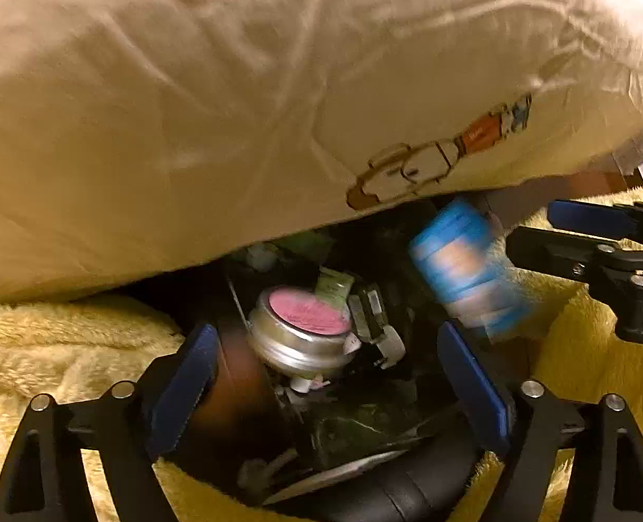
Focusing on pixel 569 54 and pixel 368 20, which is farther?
pixel 569 54

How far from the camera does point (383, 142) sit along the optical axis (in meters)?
0.14

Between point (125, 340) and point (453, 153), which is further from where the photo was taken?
point (125, 340)

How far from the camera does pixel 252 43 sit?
0.07 meters

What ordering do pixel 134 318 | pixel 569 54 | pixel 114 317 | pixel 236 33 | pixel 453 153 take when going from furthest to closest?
1. pixel 134 318
2. pixel 114 317
3. pixel 453 153
4. pixel 569 54
5. pixel 236 33

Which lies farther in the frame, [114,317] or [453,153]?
[114,317]

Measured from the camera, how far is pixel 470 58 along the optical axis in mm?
93

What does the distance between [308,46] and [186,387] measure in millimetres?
104

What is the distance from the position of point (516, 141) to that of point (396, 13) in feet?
0.50

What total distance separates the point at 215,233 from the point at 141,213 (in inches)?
1.94

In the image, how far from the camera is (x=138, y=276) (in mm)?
186

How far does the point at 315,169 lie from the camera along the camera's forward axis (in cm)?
13.8

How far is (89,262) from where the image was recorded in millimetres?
138

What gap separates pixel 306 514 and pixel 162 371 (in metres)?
0.22

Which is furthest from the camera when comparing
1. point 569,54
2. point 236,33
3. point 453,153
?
point 453,153

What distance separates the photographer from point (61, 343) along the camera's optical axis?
0.16 m

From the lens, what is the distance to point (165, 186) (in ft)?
0.35

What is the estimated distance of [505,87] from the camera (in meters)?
0.11

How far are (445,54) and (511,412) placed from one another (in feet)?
0.37

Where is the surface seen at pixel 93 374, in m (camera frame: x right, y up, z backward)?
(-0.157, -0.081, -0.172)

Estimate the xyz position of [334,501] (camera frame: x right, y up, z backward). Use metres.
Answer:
(0.009, -0.199, -0.211)

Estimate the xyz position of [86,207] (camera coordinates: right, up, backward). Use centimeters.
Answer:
(-8.8, 1.8, -9.7)

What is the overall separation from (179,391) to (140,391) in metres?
0.01
